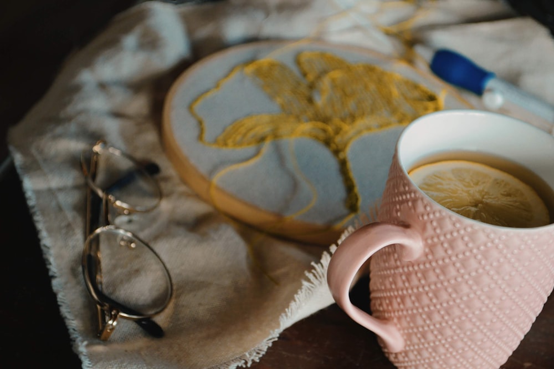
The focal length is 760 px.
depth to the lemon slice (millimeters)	364
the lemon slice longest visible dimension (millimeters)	69
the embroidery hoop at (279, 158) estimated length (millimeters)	199
